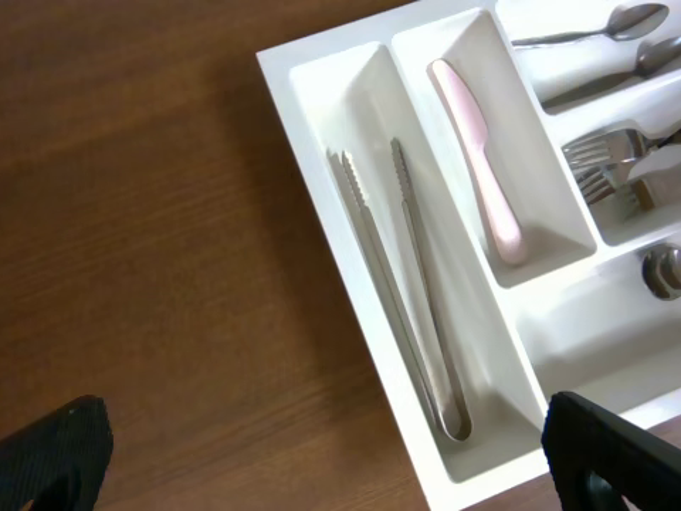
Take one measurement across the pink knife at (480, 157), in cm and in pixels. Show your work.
True size ≈ 17.5 cm
Edges: (443, 59), (520, 262)
Size in the image = √((520 − 443)² + (262 − 59)²) = 217 px
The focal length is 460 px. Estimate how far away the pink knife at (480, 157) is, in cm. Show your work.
Distance from the camera = focal length × true size ÷ size in the image = 460 × 17.5 ÷ 217 = 37.1 cm
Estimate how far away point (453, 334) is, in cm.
34.8
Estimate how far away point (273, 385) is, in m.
0.343
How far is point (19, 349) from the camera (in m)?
0.340
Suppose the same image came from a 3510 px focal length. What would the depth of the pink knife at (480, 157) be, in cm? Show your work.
Distance from the camera = focal length × true size ÷ size in the image = 3510 × 17.5 ÷ 217 = 283.1 cm
